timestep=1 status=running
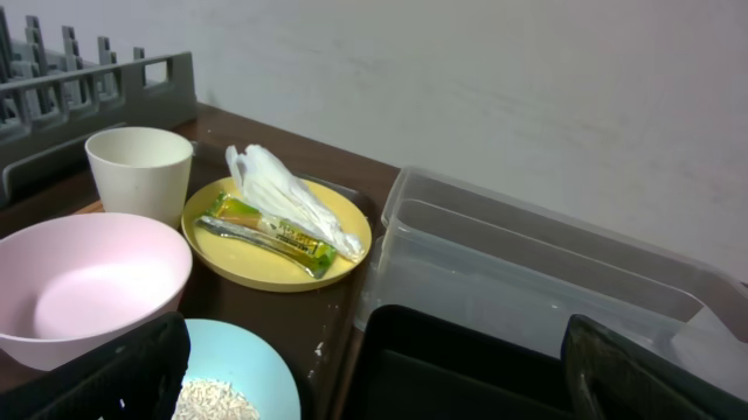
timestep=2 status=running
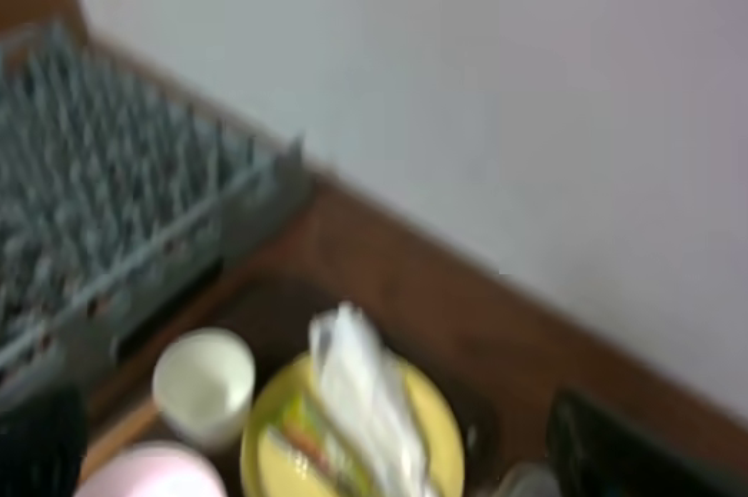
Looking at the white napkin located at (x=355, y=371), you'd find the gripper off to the left in this shot.
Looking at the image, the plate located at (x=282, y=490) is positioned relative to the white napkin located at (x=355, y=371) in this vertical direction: down.
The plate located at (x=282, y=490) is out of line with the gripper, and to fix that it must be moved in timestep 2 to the right.
